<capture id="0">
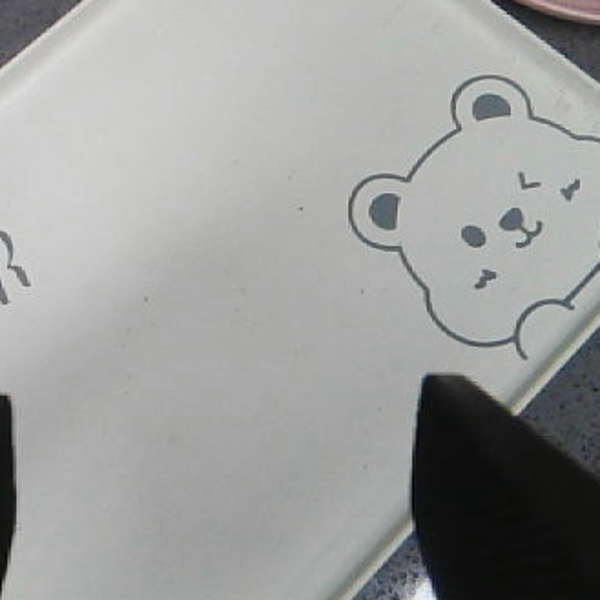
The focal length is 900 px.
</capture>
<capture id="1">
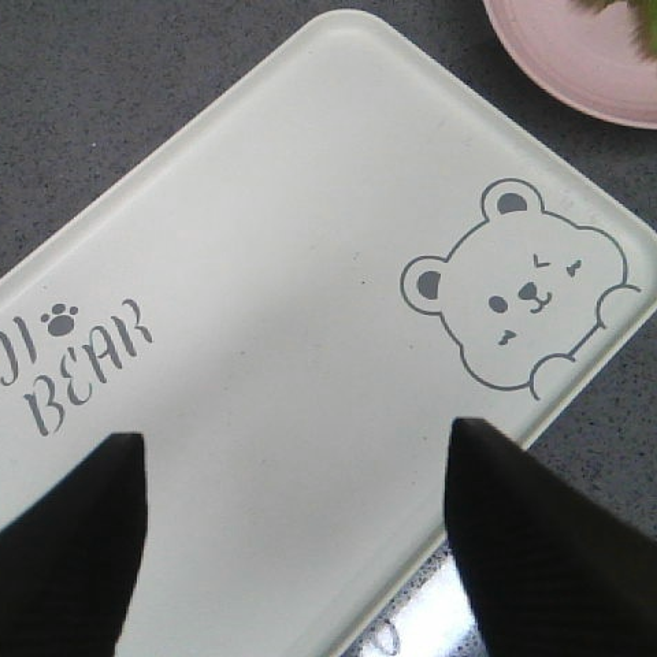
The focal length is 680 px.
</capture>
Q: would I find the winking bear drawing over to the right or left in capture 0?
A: Right
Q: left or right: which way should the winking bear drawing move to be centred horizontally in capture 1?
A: Left
